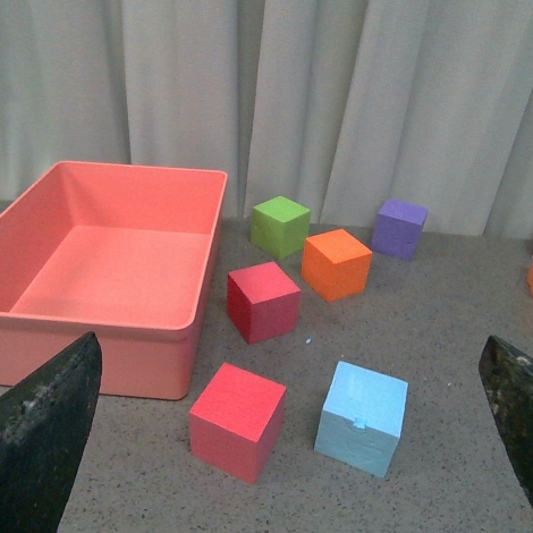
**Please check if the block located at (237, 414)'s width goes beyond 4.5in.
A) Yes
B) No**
B

